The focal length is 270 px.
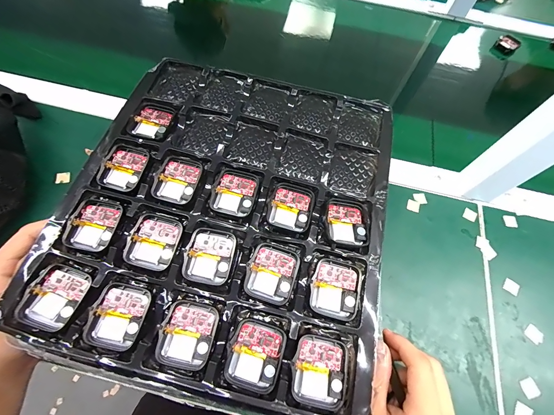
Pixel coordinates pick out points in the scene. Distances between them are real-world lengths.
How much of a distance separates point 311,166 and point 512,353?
0.989 feet

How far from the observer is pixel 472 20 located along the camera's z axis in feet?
1.846

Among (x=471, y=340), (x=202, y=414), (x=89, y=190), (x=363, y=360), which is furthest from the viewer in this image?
(x=202, y=414)

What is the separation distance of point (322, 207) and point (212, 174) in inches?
4.04

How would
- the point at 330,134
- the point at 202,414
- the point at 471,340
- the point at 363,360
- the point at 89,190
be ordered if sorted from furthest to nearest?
the point at 202,414, the point at 471,340, the point at 330,134, the point at 89,190, the point at 363,360

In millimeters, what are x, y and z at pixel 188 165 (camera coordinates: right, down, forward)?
(-80, -38, 245)

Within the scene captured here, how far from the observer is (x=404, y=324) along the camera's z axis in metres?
0.301

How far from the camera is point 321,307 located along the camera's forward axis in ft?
0.685

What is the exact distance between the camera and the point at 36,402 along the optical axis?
772 millimetres

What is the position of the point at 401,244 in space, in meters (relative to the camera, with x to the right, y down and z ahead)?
(0.155, 0.046, 0.340)

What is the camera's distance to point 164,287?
0.680 feet

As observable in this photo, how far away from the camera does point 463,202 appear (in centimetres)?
37.3

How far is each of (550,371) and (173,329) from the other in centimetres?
39.0

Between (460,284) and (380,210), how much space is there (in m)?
0.176

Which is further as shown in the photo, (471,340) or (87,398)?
(87,398)

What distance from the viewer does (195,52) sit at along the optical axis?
1.113 metres

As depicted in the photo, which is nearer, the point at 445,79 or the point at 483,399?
the point at 483,399

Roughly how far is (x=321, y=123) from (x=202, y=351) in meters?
0.235

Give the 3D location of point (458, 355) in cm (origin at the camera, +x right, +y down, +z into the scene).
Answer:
(19.5, 15.9, 29.3)

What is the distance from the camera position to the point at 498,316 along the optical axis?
0.313 metres

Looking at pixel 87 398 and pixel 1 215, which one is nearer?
pixel 1 215

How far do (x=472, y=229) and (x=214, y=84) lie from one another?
14.47 inches

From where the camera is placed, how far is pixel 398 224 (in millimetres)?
351
